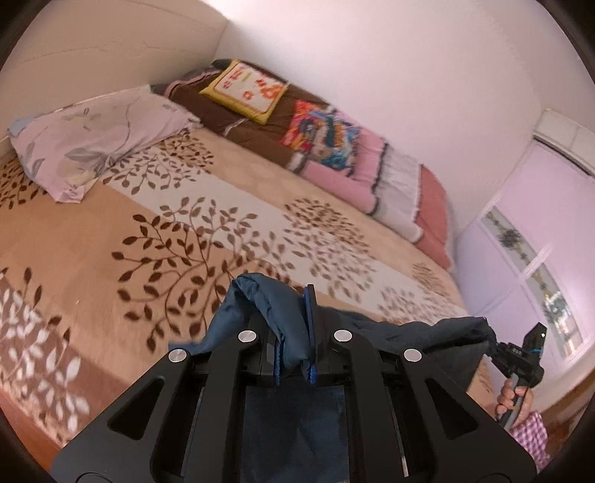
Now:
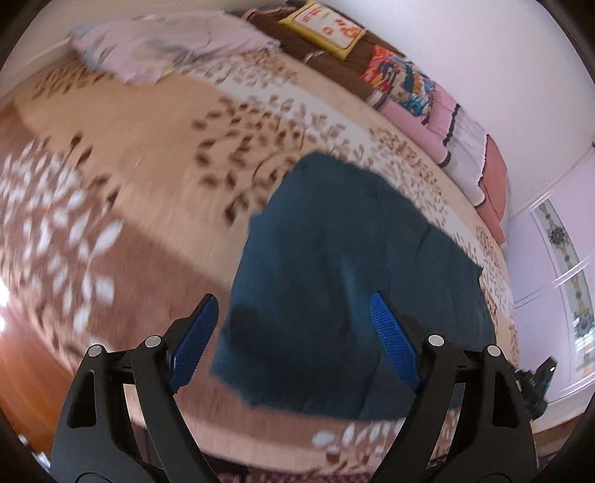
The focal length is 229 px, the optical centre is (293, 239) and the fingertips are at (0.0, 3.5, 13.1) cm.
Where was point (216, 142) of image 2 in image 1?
[133, 272]
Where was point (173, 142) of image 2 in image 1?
[100, 277]
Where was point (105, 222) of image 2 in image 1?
[68, 356]
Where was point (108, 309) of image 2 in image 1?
[87, 417]
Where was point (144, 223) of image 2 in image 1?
[94, 356]
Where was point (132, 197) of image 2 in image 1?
[80, 335]
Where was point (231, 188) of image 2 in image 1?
[149, 319]
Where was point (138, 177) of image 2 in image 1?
[81, 317]
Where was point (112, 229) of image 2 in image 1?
[74, 361]
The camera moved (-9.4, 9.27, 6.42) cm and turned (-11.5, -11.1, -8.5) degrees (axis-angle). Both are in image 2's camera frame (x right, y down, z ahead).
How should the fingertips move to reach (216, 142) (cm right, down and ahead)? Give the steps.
Match in image 1: (133, 272)
Lens distortion: too large to triangulate
Depth by eye: about 29.5 cm
Right of the camera: about -11.1 cm
Down from the camera: about -13.9 cm
From the fingertips = (right, down, depth) - fingertips = (-11.1, -13.9, 29.5) - (0.0, 3.5, 13.1) = (-11.1, -17.4, 16.4) cm
Is that point where the fingertips would close? no
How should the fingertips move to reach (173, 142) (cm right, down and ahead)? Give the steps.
Match in image 1: (100, 277)
Lens distortion: too large to triangulate
Depth by eye: about 25.9 cm
Right of the camera: about -16.3 cm
Down from the camera: about -13.0 cm
From the fingertips = (right, down, depth) - fingertips = (-16.3, -13.0, 25.9) - (0.0, 3.5, 13.1) = (-16.3, -16.5, 12.8) cm
Is that point where the fingertips would close? no
